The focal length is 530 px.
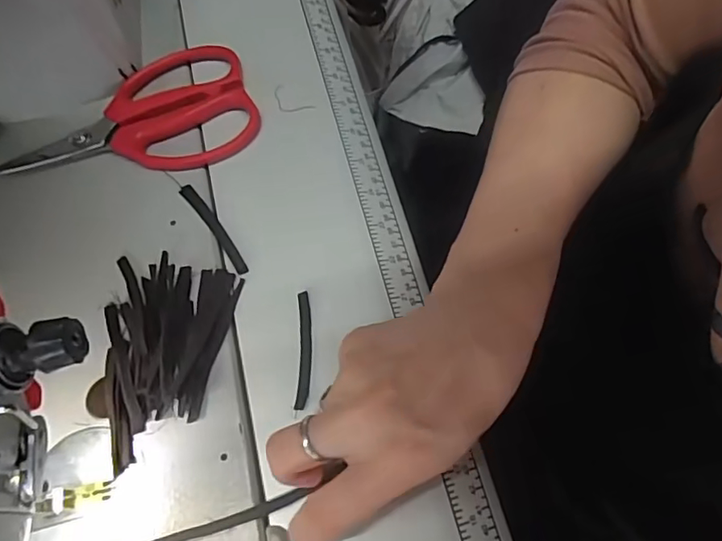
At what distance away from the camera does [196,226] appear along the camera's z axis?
0.34 metres

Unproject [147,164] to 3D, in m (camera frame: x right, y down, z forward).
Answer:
(-0.140, -0.070, 0.359)

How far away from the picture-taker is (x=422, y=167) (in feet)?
3.61

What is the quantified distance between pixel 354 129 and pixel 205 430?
0.22 metres

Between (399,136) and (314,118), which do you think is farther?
(399,136)

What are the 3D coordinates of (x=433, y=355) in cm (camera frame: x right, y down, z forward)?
(3.2, 3.7, 23.1)

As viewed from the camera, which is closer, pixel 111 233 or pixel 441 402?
pixel 441 402

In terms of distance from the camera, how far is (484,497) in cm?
27.7

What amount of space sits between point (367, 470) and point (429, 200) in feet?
3.19

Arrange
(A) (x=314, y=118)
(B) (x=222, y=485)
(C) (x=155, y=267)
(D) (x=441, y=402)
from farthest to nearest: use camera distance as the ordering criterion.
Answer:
(A) (x=314, y=118) > (C) (x=155, y=267) > (B) (x=222, y=485) > (D) (x=441, y=402)

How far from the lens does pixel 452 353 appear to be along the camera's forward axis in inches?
9.00

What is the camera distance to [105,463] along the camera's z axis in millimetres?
291

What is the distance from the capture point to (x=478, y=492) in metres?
0.28

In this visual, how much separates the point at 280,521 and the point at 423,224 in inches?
37.31

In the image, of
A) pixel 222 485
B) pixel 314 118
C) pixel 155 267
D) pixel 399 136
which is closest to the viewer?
pixel 222 485

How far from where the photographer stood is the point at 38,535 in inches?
11.06

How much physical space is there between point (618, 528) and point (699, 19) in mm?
308

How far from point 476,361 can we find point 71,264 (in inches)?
10.36

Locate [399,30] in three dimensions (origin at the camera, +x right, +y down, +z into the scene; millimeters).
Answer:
(56, -345, 758)

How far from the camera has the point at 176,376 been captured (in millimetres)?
298

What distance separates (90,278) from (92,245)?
0.02 m

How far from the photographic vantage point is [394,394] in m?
0.22
